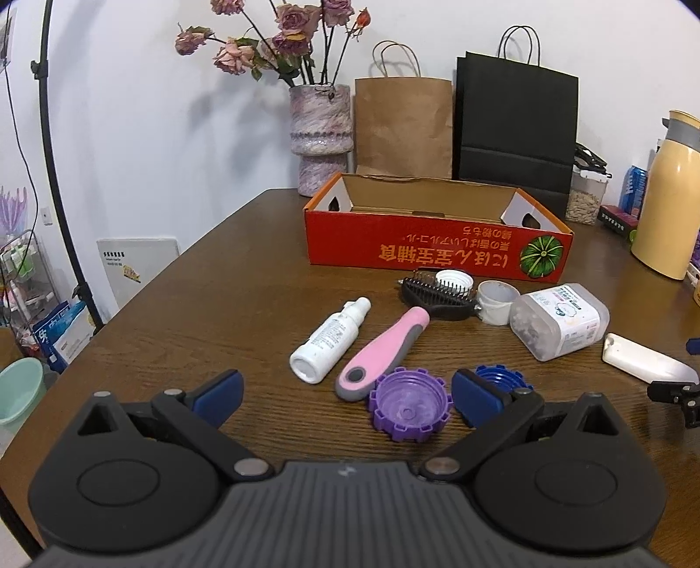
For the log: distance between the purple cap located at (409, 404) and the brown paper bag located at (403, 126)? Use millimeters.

about 577 mm

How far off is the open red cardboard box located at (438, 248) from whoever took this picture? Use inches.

about 14.2 in

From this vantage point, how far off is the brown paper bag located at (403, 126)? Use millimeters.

about 600 mm

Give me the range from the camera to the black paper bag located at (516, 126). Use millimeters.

about 516 mm

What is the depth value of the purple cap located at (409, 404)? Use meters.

about 0.200 m

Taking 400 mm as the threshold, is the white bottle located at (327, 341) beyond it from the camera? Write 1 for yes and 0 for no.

0

